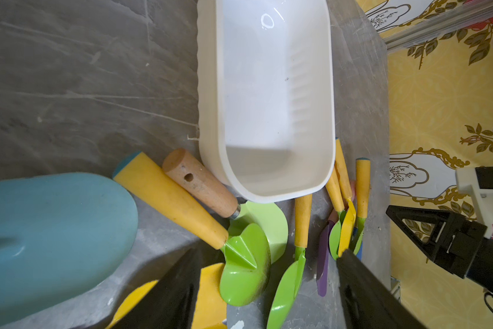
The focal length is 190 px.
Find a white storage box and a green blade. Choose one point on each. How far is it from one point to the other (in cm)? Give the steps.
White storage box: at (267, 140), depth ≈ 25.0 cm
Green blade: at (245, 274), depth ≈ 19.0 cm
Difference across the image ≈ 12.8 cm
Depth difference = 25.0 - 19.0 = 6.0 cm
Straight-line distance = sqrt(difference across the image^2 + depth difference^2) = sqrt(12.8^2 + 6.0^2) = 14.1 cm
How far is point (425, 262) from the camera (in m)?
0.566
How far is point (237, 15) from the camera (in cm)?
22.5
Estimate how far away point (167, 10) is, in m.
0.178
